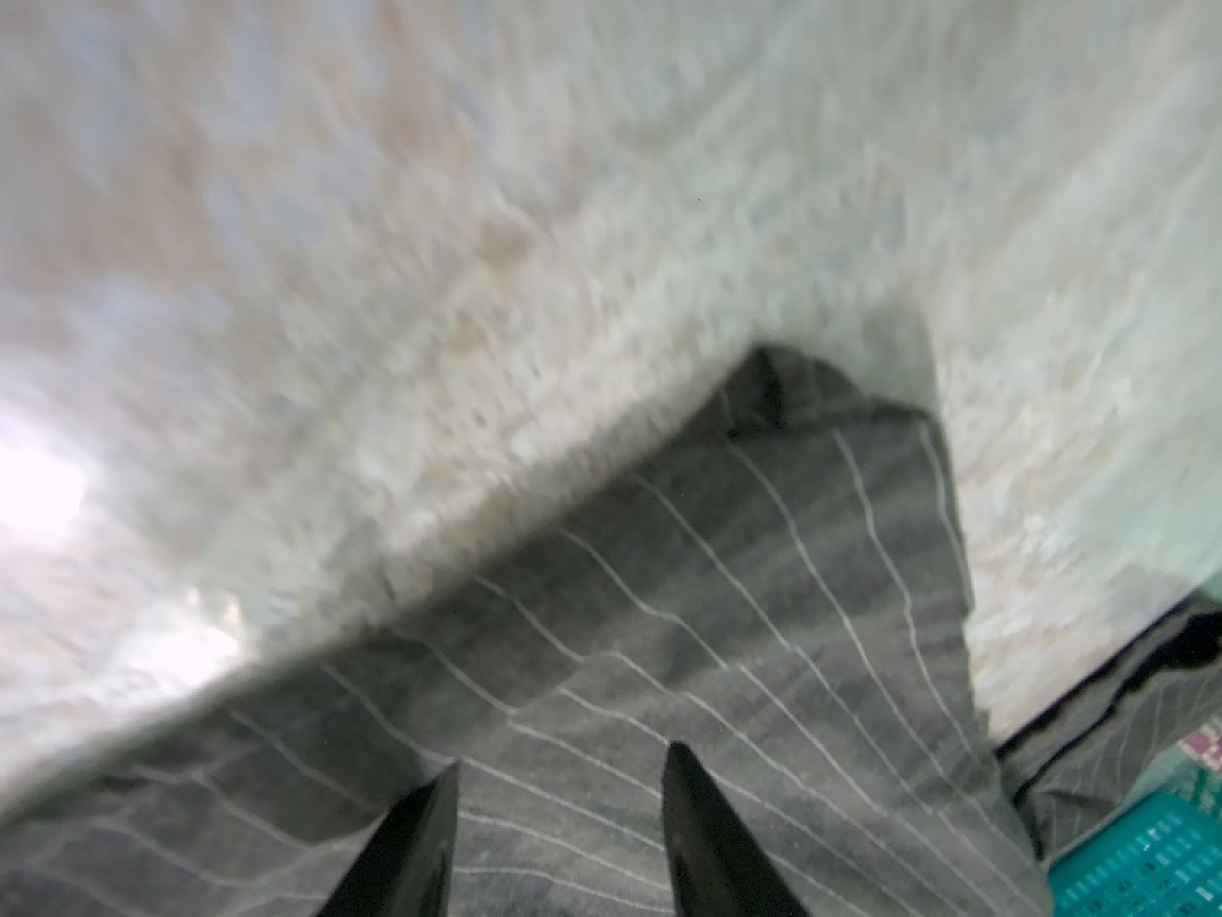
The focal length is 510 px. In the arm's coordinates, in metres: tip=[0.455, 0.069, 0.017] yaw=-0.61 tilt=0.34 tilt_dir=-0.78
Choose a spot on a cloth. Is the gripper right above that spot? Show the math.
Cloth: at (738, 609)
Where the gripper would land: (542, 739)
Gap right in the picture ≈ 0.038 m
Gap up in the picture ≈ 0.022 m
Picture right, in the arm's axes = (cos(yaw), sin(yaw)) = (cos(-0.61), sin(-0.61)) = (0.820, -0.573)
Picture up, in the arm's axes = (-sin(yaw), cos(yaw)) = (0.573, 0.820)
Move = gap right × picture right + gap up × picture up = 0.038 × (0.820, -0.573) + 0.022 × (0.573, 0.820) = (0.044, -0.004) m
Goal = tip + move = (0.455, 0.069) + (0.044, -0.004) = (0.499, 0.065) m
Distance to move = √(0.044² + (-0.004)²) = 0.044 m
Lined up (within 0.02 m)? 0.044 ≥ 0.02, so no
